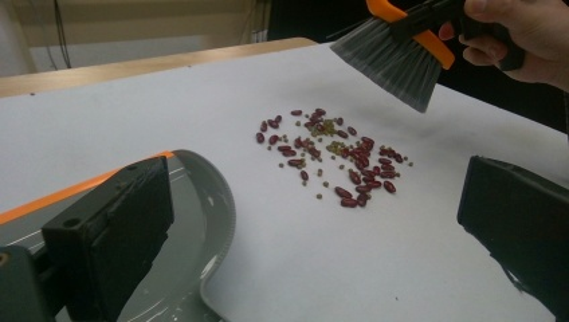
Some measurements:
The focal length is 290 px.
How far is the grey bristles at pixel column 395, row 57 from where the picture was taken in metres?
0.330
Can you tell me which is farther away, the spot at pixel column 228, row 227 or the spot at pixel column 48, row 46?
spot at pixel column 48, row 46
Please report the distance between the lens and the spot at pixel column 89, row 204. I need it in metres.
0.063
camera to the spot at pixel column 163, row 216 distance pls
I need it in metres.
0.082
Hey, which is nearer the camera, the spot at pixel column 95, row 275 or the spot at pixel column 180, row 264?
spot at pixel column 95, row 275
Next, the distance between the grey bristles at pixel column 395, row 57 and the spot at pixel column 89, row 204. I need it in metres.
0.341
